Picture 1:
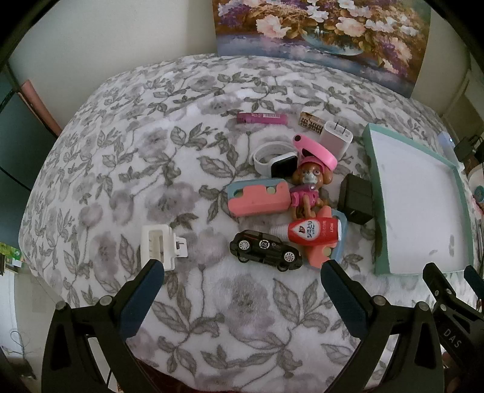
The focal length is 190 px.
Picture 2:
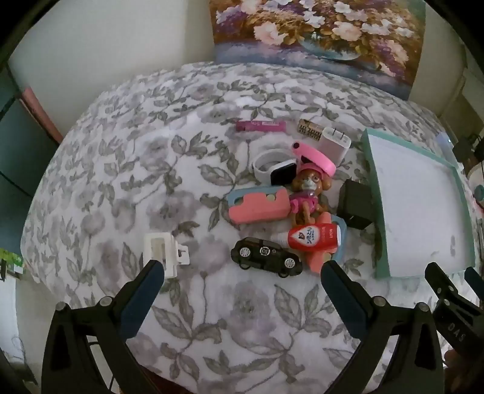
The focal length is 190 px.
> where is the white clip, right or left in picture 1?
Left.
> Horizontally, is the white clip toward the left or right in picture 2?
Left.
